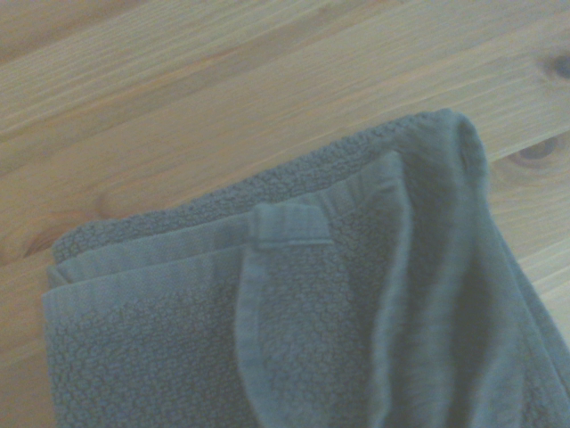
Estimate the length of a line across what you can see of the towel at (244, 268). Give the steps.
Physical size ≈ 22.6 cm
Edges: (48, 268), (520, 268)
Size in pixels = 520 - 48 = 472 px
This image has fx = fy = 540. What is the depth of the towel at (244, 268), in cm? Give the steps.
Distance = focal length * physical size / size in pixels = 540 * 22.6 / 472 = 25.9 cm
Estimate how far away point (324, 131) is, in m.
0.276
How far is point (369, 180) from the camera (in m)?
0.265
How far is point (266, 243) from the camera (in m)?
0.256
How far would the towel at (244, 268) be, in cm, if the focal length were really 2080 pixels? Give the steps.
Distance = focal length * physical size / size in pixels = 2080 * 22.6 / 472 = 99.6 cm
